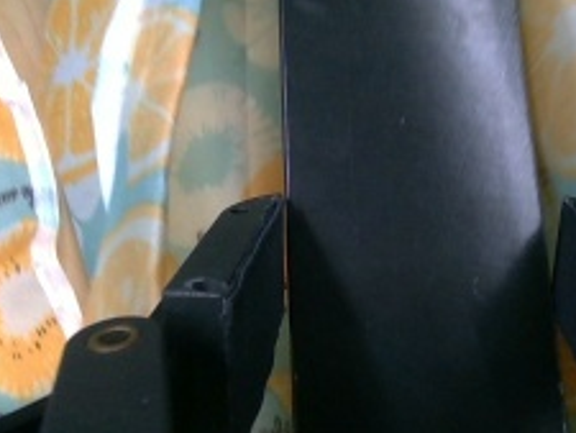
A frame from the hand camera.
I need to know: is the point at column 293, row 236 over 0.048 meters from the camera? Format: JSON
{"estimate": true}

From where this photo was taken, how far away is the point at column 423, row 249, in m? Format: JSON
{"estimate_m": 0.092}

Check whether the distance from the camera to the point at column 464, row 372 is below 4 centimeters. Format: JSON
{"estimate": false}

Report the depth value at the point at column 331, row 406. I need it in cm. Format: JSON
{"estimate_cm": 8.9}

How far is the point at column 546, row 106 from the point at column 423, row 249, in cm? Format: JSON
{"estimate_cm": 7.1}

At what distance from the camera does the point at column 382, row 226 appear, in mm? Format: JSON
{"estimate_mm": 93}

